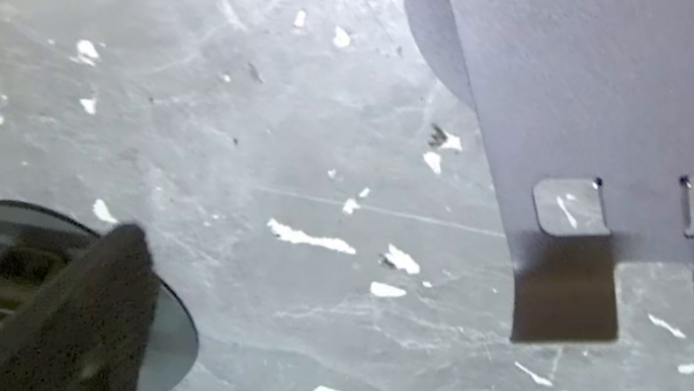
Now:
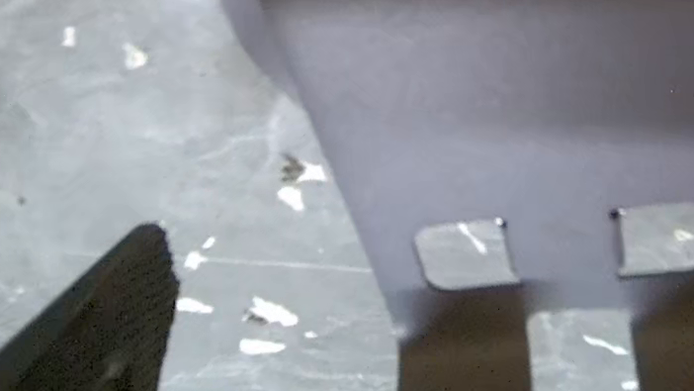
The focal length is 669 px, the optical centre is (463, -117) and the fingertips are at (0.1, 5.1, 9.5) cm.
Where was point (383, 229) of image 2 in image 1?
[512, 178]
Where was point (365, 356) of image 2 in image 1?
[467, 311]
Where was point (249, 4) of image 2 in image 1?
[428, 5]
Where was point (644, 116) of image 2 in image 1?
out of view
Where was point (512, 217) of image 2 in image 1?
[607, 177]
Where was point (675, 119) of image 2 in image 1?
out of view
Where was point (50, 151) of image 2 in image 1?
[266, 104]
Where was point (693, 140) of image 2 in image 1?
out of view
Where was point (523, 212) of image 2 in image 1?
[616, 174]
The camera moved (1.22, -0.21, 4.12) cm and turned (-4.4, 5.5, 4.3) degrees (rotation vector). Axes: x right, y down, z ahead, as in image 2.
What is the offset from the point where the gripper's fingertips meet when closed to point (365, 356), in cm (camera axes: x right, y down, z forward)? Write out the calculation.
In image 1: (467, 311)
Lens distortion: small
Corrected for the turn = (467, 311) rotated by (4.4, -5.5, -4.3) degrees = (433, 243)
Parallax in y = 243 − 356 = -113 px
Pixels from centre = 243 − (-117) = 360 px
Depth = (focal length × move down − pixels from centre × move ahead) ÷ parallax = (669 × (-0.21) − 360 × 4.12) ÷ (-113) = (-140.49 − 1483.2) ÷ (-113) = -1623.69 ÷ (-113) = 14.4 cm
Right of the camera ≈ -2.1 cm
Down from the camera ≈ 9.5 cm
From the fingertips = (right, down, depth) − fingertips = (-2.1, 9.5, 14.4) − (0.1, 5.1, 9.5) = (-2.2, 4.4, 4.9) cm
Is that point where the fingertips would close? no
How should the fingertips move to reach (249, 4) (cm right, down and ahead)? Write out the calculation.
In image 1: (428, 5)
Lens distortion: small
Corrected for the turn = (428, 5) rotated by (4.4, -5.5, -4.3) degrees = (371, -42)
Parallax in x = 371 − 249 = 122 px
Pixels from centre = 371 − 463 = -92 px
Depth = (focal length × move right − pixels from centre × move ahead) ÷ parallax = (669 × 1.22 − (-92) × 4.12) ÷ 122 = (816.18 − (-379.04)) ÷ 122 = 1195.22 ÷ 122 = 9.8 cm
Right of the camera = (x − centre x) × depth ÷ focal length = (249 − 463) × 9.8 ÷ 669 = -3.1 cm
Down from the camera = (y − centre y) × depth ÷ focal length = (4 − (-117)) × 9.8 ÷ 669 = 1.8 cm
From the fingertips = (right, down, depth) − fingertips = (-3.1, 1.8, 9.8) − (0.1, 5.1, 9.5) = (-3.2, -3.3, 0.3) cm
Is that point where the fingertips would close? no
